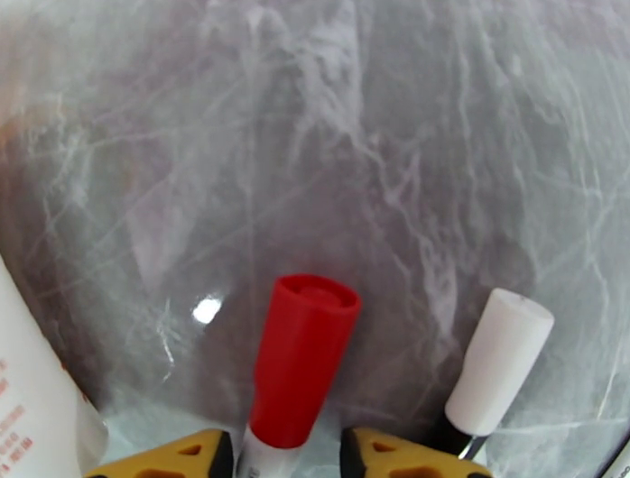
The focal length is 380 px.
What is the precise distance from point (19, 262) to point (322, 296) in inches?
3.80

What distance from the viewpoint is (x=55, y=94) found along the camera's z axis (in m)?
0.079

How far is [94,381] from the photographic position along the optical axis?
9.8 cm

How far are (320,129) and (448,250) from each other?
38mm

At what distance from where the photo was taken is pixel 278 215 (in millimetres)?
82

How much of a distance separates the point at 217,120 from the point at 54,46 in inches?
2.34

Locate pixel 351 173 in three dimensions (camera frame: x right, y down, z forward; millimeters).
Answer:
(8, -14, 78)

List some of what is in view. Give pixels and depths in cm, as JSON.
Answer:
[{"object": "white marker pen", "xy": [269, 460], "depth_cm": 7.6}]

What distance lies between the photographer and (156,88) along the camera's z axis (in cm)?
7.7

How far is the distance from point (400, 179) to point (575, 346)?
0.069m

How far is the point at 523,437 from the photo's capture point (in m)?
0.089

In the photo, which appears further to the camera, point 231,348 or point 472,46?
point 231,348

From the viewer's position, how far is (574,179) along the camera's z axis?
0.073 m

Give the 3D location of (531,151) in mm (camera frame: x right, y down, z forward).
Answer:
(49, -20, 73)

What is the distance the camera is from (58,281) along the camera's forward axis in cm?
9.2

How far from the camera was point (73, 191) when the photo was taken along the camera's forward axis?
0.085m
